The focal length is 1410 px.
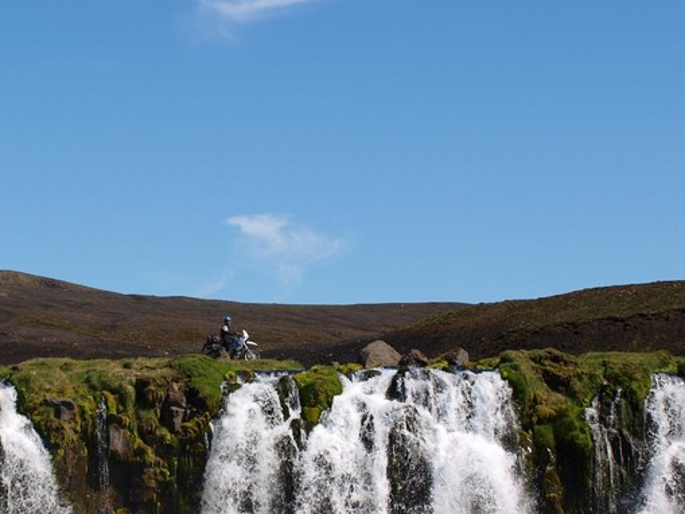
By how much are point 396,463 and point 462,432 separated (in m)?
3.30

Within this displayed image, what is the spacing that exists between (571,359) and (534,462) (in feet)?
20.6

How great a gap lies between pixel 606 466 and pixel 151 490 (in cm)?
1930

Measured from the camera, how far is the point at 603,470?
197 feet

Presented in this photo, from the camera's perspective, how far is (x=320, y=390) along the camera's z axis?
59500 millimetres

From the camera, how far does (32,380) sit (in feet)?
189

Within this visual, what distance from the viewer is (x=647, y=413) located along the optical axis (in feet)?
203

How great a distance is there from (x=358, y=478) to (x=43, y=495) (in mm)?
12880

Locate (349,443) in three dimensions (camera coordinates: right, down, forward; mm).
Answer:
(287, 7754, 58347)

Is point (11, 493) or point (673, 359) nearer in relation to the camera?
point (11, 493)

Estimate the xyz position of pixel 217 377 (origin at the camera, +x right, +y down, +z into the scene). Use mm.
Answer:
(-5330, 5133, 59655)

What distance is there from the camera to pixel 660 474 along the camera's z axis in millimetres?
60615

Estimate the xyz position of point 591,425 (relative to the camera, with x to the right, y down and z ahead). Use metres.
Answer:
(10.63, 7.25, 60.79)

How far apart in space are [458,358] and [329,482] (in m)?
9.38

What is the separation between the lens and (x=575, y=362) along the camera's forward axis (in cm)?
6336

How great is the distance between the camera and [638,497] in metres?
60.1

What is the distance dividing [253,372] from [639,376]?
1691 centimetres

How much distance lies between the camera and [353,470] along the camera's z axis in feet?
190

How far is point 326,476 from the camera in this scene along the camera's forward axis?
57.6 meters
